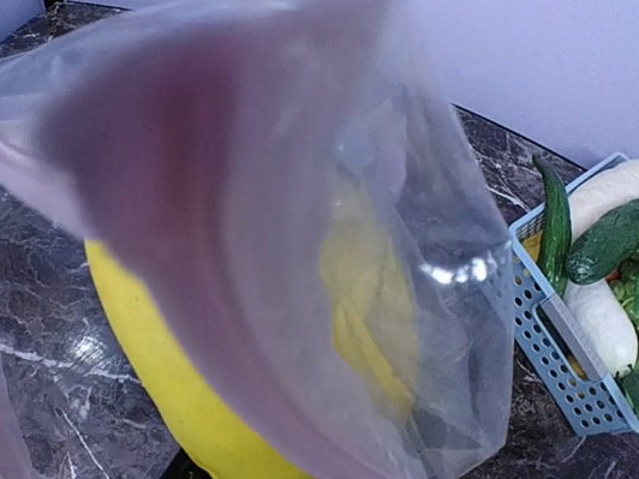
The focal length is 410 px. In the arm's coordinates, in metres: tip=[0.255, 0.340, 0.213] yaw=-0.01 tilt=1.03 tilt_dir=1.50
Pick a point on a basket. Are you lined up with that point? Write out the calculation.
Basket: at (593, 402)
Where the gripper would land if it went straight down: (283, 449)
Error right in the image ≈ 0.273 m
Error up in the image ≈ 0.020 m
Image right, in the arm's axes = (cos(yaw), sin(yaw)) = (cos(-0.01), sin(-0.01)) = (1.000, -0.010)
Image up, in the arm's axes = (-sin(yaw), cos(yaw)) = (0.010, 1.000)
Move = error right × image right + error up × image up = 0.273 × (1.000, -0.010) + 0.020 × (0.010, 1.000) = (0.273, 0.017) m
Goal = tip + move = (0.255, 0.340) + (0.273, 0.017) = (0.528, 0.357) m
Distance to move = √(0.273² + 0.017²) = 0.274 m
Lined up (within 0.02 m)? 0.274 ≥ 0.02, so no
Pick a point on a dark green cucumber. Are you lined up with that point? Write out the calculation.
Dark green cucumber: at (614, 237)
Where the gripper would land if it went straight down: (283, 449)
Error right in the image ≈ 0.277 m
Error up in the image ≈ 0.136 m
Image right, in the arm's axes = (cos(yaw), sin(yaw)) = (cos(-0.01), sin(-0.01)) = (1.000, -0.010)
Image up, in the arm's axes = (-sin(yaw), cos(yaw)) = (0.010, 1.000)
Move = error right × image right + error up × image up = 0.277 × (1.000, -0.010) + 0.136 × (0.010, 1.000) = (0.278, 0.133) m
Goal = tip + move = (0.255, 0.340) + (0.278, 0.133) = (0.533, 0.473) m
Distance to move = √(0.278² + 0.133²) = 0.308 m
Lined up (within 0.02 m)? 0.308 ≥ 0.02, so no
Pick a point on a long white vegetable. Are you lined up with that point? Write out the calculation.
Long white vegetable: at (593, 303)
Where the gripper would land if it went straight down: (283, 449)
Error right in the image ≈ 0.259 m
Error up in the image ≈ 0.094 m
Image right, in the arm's axes = (cos(yaw), sin(yaw)) = (cos(-0.01), sin(-0.01)) = (1.000, -0.010)
Image up, in the arm's axes = (-sin(yaw), cos(yaw)) = (0.010, 1.000)
Move = error right × image right + error up × image up = 0.259 × (1.000, -0.010) + 0.094 × (0.010, 1.000) = (0.260, 0.091) m
Goal = tip + move = (0.255, 0.340) + (0.260, 0.091) = (0.515, 0.431) m
Distance to move = √(0.260² + 0.091²) = 0.275 m
Lined up (within 0.02 m)? 0.275 ≥ 0.02, so no
